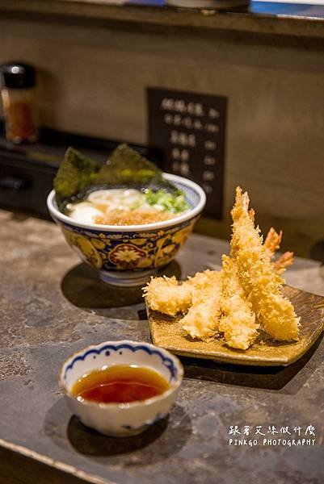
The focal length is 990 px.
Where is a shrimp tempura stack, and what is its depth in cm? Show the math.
Position in the image: (233, 289)
Opposite edges: (181, 323), (291, 253)
Apparent span = √((291 − 181)² + (323 − 253)²) = 130 px
Physical span ≈ 12.4 cm
Distance = focal length × physical span ÷ apparent span = 990 × 12.4 ÷ 130 = 94.4 cm
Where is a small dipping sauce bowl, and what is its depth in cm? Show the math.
Position in the image: (130, 410)
Opposite edges: (64, 391), (180, 381)
Apparent span = √((180 − 64)² + (391 − 381)²) = 116 px
Physical span ≈ 10.0 cm
Distance = focal length × physical span ÷ apparent span = 990 × 10.0 ÷ 116 = 85.3 cm
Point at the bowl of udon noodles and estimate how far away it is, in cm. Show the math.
Position in the image: (129, 224)
Opposite edges: (65, 235), (200, 213)
Apparent span = √((200 − 65)² + (235 − 213)²) = 137 px
Physical span ≈ 14.5 cm
Distance = focal length × physical span ÷ apparent span = 990 × 14.5 ÷ 137 = 104.8 cm
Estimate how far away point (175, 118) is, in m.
1.207
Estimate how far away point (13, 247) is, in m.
1.168
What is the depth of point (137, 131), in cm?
125.1
